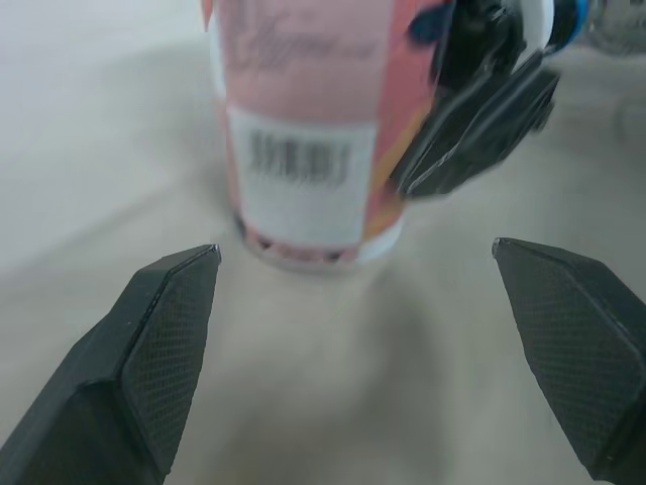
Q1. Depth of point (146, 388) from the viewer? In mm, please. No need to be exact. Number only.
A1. 62

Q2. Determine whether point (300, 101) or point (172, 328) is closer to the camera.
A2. point (172, 328)

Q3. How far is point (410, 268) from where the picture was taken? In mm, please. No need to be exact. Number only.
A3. 158

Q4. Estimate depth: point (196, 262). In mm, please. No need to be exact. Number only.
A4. 85

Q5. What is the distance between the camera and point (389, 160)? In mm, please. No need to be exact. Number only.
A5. 115

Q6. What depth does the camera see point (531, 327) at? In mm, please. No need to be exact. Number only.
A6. 85

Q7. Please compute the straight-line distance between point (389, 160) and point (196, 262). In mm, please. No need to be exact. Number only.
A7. 62

